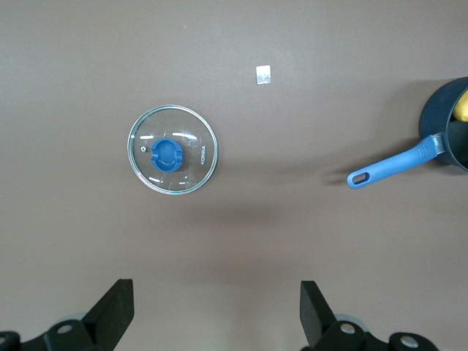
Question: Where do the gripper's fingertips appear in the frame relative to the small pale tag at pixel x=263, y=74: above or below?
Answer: The gripper's fingertips appear below the small pale tag at pixel x=263, y=74 in the frame.

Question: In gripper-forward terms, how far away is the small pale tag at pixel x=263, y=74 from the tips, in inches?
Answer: 14.3 in ahead.

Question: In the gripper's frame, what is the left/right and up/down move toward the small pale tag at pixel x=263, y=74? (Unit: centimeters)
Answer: To line the gripper up with the small pale tag at pixel x=263, y=74 in its own frame, it should move 5.9 cm to the right and 21.8 cm up.

